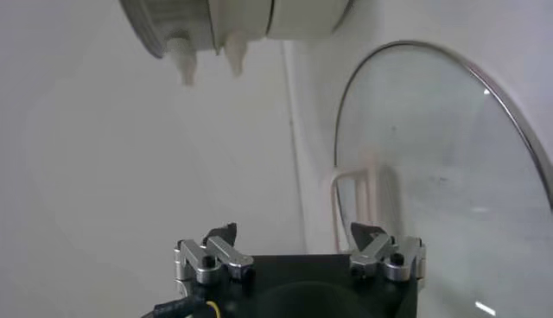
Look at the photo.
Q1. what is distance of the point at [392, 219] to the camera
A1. 0.280m

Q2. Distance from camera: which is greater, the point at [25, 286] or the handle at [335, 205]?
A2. the point at [25, 286]

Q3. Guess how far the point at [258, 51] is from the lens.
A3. 0.627m

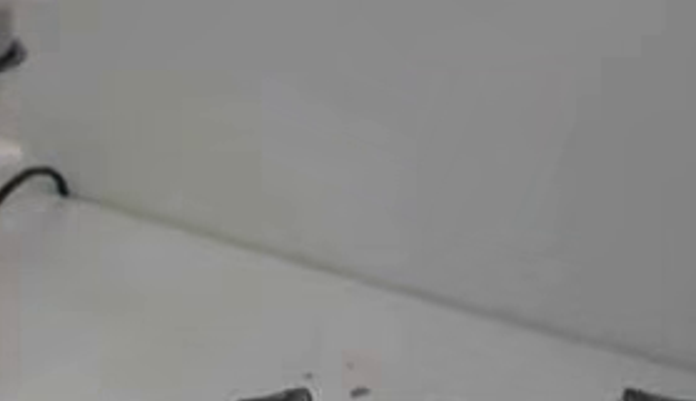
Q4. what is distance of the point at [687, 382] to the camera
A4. 0.510m

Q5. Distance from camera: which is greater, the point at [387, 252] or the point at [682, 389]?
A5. the point at [387, 252]

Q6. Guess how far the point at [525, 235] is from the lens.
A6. 0.546m

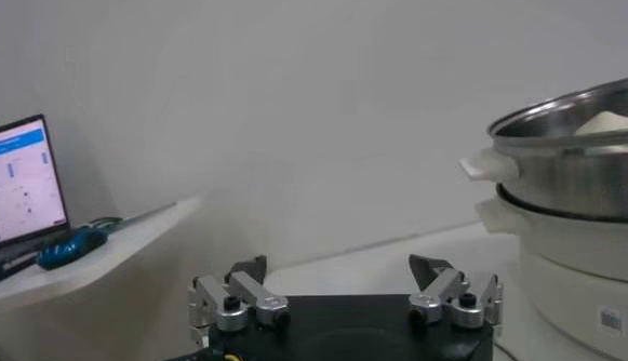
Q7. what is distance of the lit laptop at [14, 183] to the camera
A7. 0.716m

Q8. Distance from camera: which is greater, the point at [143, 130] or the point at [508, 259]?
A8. the point at [143, 130]

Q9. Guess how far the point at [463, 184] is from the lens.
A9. 0.685m

